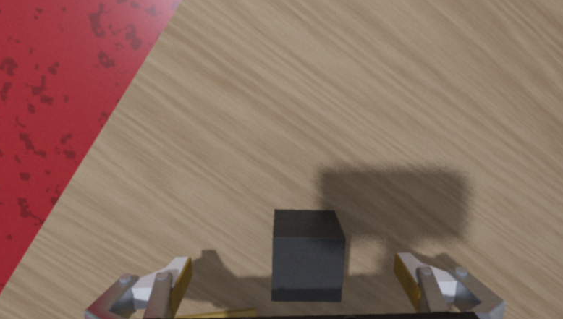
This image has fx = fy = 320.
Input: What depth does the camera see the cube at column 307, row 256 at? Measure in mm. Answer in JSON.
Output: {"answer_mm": 146}
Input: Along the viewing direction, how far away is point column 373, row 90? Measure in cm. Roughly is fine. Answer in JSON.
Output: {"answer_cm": 16}
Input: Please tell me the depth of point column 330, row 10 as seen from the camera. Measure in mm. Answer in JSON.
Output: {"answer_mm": 152}
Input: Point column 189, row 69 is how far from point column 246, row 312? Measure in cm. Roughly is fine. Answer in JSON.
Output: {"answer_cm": 14}
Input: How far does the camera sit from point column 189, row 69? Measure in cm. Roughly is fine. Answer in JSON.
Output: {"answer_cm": 16}
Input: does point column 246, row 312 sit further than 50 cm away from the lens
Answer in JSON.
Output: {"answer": false}
